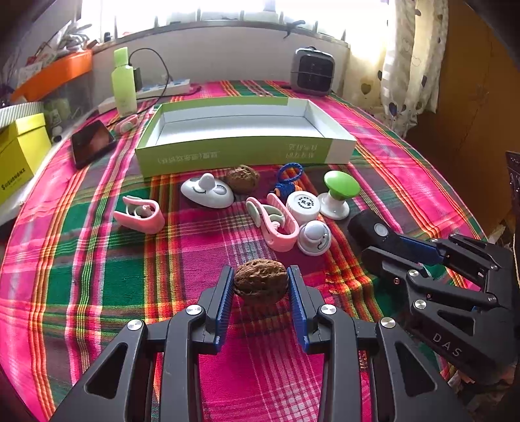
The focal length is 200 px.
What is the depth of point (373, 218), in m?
0.144
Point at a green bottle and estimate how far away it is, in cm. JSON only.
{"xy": [124, 83], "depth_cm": 25.3}
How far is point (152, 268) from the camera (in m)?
0.124
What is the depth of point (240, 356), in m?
0.095
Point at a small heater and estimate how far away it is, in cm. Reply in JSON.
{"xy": [312, 71], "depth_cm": 39.8}
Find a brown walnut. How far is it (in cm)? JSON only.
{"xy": [261, 285], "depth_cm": 10.1}
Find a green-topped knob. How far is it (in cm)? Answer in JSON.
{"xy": [341, 185], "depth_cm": 15.2}
